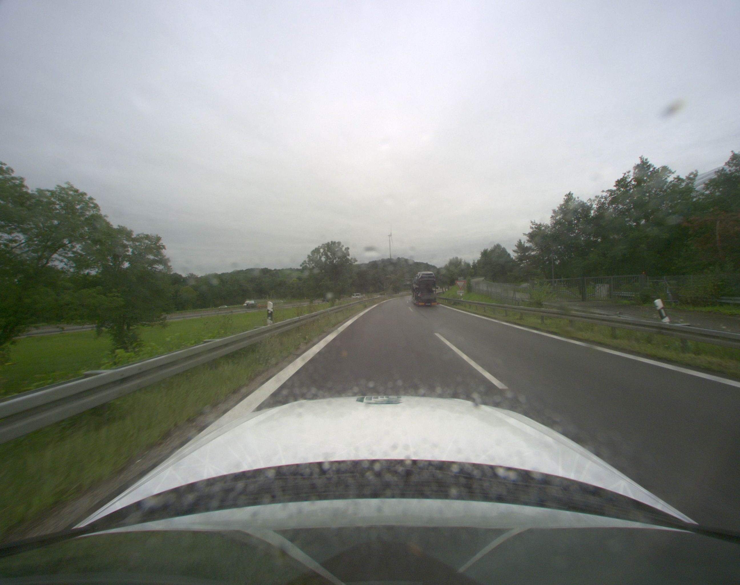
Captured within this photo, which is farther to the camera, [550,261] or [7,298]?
[550,261]

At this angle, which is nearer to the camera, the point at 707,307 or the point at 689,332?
the point at 689,332

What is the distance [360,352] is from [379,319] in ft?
28.1

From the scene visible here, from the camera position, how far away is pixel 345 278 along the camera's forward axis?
172ft

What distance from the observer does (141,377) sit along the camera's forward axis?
3.30 meters

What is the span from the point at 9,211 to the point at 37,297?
19.0ft

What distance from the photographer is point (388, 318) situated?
16.4m

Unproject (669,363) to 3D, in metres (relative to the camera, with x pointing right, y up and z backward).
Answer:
(6.92, -1.69, -6.51)

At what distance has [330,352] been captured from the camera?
7291 mm

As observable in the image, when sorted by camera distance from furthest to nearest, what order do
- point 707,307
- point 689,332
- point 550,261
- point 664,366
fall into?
point 550,261, point 707,307, point 689,332, point 664,366

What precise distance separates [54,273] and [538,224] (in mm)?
54648

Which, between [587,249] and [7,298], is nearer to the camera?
[7,298]

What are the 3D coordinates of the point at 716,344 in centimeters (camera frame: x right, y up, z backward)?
(707, -110, -573)

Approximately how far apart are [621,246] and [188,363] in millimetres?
36640

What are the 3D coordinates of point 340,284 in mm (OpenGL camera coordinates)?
(-7082, 1232, -55809)

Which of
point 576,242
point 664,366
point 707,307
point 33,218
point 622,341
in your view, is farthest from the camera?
point 576,242

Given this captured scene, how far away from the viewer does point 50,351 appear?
36.4 metres

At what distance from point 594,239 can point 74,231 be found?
2055 inches

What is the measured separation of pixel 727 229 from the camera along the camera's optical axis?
15.8 meters

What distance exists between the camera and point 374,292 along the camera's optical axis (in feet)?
131

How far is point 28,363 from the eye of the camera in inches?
1189

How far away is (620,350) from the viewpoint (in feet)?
23.8

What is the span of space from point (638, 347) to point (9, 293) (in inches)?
1353
